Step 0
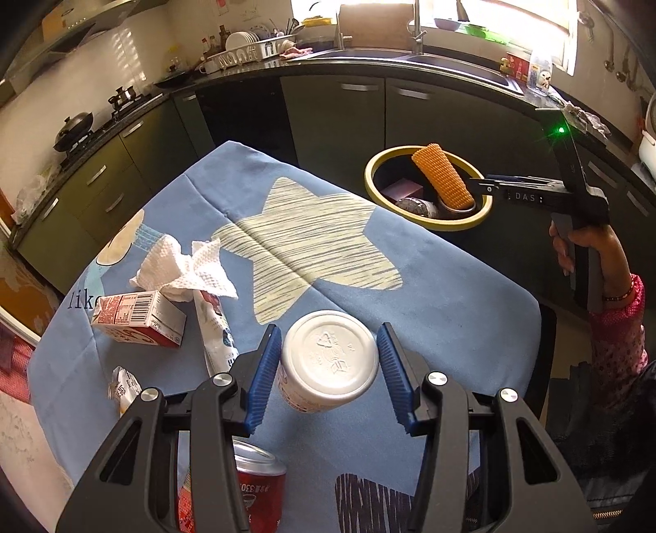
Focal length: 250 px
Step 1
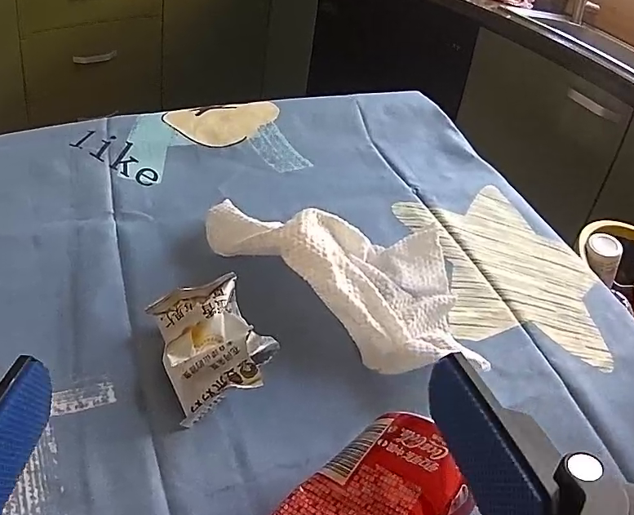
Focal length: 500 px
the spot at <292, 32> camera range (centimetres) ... 153.7
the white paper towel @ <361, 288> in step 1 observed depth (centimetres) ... 30.4
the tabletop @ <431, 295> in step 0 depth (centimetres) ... 22.0
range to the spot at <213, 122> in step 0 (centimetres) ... 106.4
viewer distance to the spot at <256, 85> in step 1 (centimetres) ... 177.3
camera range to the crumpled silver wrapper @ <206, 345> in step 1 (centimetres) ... 25.9
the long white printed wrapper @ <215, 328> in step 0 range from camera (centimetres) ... 19.9
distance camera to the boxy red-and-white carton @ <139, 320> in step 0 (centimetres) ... 17.7
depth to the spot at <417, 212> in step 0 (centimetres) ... 38.0
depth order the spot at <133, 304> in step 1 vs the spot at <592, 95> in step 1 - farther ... spot at <592, 95> in step 1
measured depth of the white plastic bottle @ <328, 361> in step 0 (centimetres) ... 10.1
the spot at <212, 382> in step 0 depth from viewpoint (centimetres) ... 7.1
